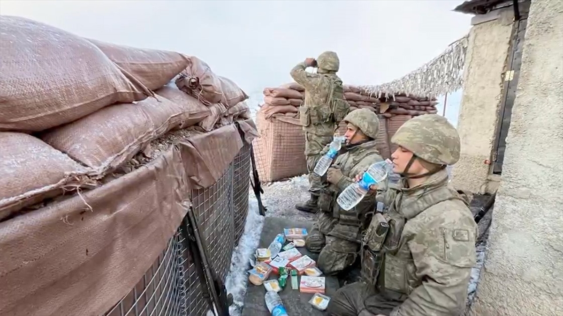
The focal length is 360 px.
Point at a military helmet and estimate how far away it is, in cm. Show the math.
Pixel: (429, 139)
Opposite edges: (399, 128), (459, 149)
Apparent span = √((459 - 399)² + (149 - 128)²) = 64 px
Real span ≈ 24.8 cm
Depth = focal length · real span / apparent span = 360 · 24.8 / 64 = 139.5 cm
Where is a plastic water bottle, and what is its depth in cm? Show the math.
Pixel: (364, 184)
Opposite edges: (340, 206), (391, 161)
Apparent span = √((391 - 340)² + (206 - 161)²) = 68 px
Real span ≈ 31.5 cm
Depth = focal length · real span / apparent span = 360 · 31.5 / 68 = 166.8 cm
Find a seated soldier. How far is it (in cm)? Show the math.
Pixel: (337, 179)
Opposite edges: (326, 274), (365, 109)
Apparent span = √((365 - 326)² + (274 - 109)²) = 170 px
Real span ≈ 108.2 cm
Depth = focal length · real span / apparent span = 360 · 108.2 / 170 = 229.1 cm
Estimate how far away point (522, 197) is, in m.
1.44
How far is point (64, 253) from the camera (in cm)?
69.1
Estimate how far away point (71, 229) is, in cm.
70.1
